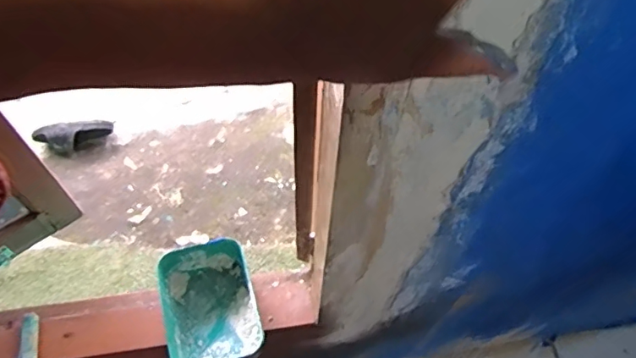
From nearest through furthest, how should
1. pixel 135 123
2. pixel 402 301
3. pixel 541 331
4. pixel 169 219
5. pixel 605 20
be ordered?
pixel 605 20, pixel 402 301, pixel 541 331, pixel 169 219, pixel 135 123

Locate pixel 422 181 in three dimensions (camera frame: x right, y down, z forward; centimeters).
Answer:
(9.8, 0.2, 47.9)

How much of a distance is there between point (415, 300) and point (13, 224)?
68.8cm

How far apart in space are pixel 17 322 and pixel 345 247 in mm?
642

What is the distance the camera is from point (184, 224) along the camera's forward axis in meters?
1.515

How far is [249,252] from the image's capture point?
1446mm

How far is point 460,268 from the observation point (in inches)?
27.68

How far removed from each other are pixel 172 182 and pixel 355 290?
100.6cm

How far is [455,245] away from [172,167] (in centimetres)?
119.8

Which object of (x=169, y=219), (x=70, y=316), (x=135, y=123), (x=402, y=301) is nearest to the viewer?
(x=402, y=301)

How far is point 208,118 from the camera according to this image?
5.629 ft

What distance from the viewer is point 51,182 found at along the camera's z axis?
2.866 ft

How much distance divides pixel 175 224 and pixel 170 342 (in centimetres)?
75.5

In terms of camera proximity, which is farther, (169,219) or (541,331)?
(169,219)

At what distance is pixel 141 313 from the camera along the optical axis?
910 mm

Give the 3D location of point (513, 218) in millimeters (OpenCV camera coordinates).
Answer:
(225, 46, 585)

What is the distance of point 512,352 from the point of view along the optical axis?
1.301m

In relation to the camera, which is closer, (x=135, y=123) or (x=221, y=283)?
(x=221, y=283)

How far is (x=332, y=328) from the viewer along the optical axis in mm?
893

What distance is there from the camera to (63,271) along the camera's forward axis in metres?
1.426

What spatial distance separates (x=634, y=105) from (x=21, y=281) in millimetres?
1496

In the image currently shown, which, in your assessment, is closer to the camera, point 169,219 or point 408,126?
point 408,126

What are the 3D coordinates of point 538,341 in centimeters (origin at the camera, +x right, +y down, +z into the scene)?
(57.5, 42.4, 131.7)
